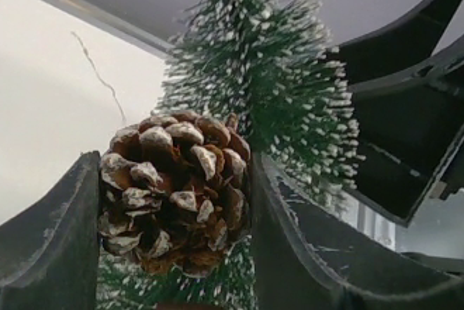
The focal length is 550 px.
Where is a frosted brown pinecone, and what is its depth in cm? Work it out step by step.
Pixel: (175, 207)
Endpoints: (170, 267), (177, 113)
Apparent size = √((177 − 170)² + (267 − 113)²) = 154 px
Physical size ≈ 3.9 cm
Distance from the camera = focal length × physical size / apparent size = 550 × 3.9 / 154 = 13.9 cm
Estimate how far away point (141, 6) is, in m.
0.70
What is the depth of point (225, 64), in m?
0.18
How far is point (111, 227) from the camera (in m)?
0.10
